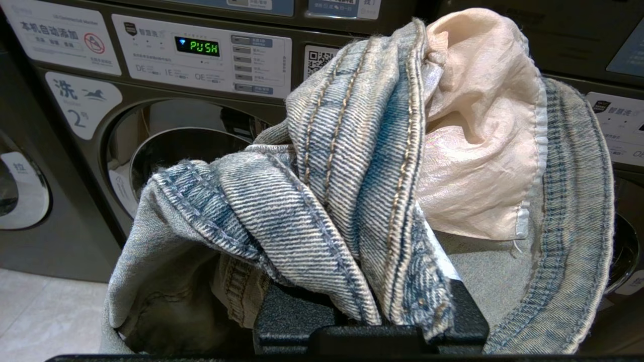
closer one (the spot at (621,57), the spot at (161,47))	the spot at (621,57)
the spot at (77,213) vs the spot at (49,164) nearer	the spot at (49,164)
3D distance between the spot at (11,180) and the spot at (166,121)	21.9 inches
